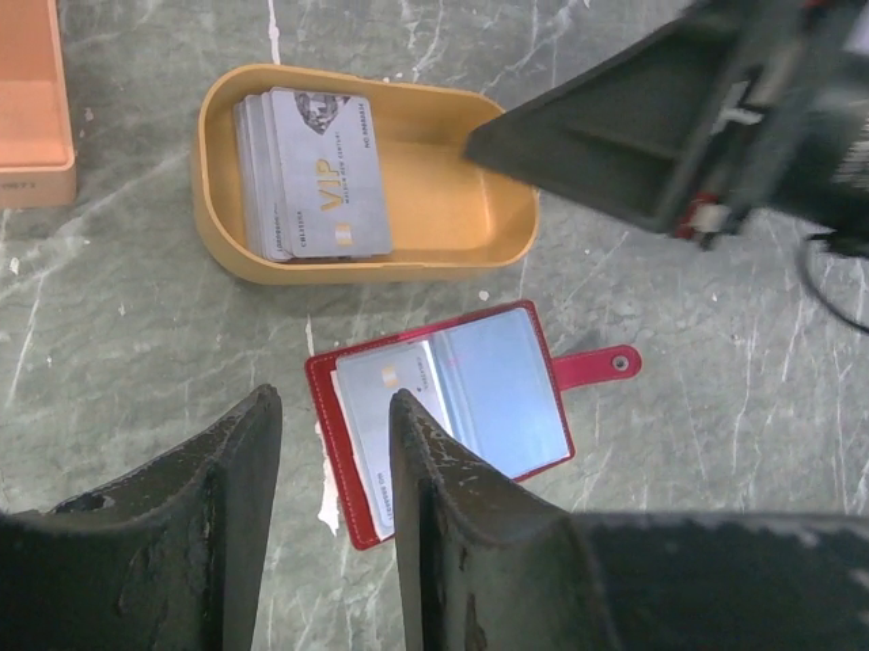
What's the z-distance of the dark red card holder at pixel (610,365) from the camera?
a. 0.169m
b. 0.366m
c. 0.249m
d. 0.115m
b
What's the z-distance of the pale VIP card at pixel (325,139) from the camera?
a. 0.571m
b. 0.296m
b
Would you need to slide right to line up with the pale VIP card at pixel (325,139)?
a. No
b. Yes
a
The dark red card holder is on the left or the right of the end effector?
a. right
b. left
a
